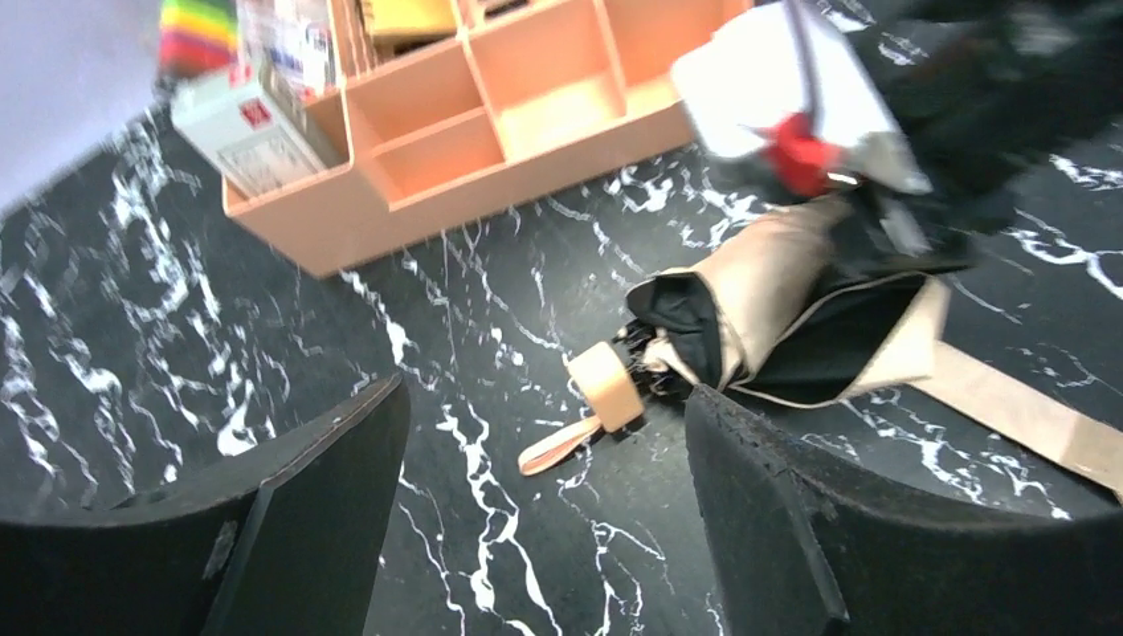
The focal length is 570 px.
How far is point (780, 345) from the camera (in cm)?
28.2
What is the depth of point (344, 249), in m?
0.386
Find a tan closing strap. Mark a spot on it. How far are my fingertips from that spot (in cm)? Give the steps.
Where the fingertips would meet: pixel (542, 391), depth ≈ 14.9 cm
Tan closing strap: pixel (1074, 440), depth ≈ 27.1 cm
Forward = object depth - fingertip depth = 27.1 - 14.9 = 12.2 cm
Right of the fingertips ≈ 25.4 cm
Down from the fingertips ≈ 3.9 cm
Total distance = √(forward² + right² + down²) = √(12.2² + 25.4² + 3.9²) = 28.4 cm
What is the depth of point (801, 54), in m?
0.161
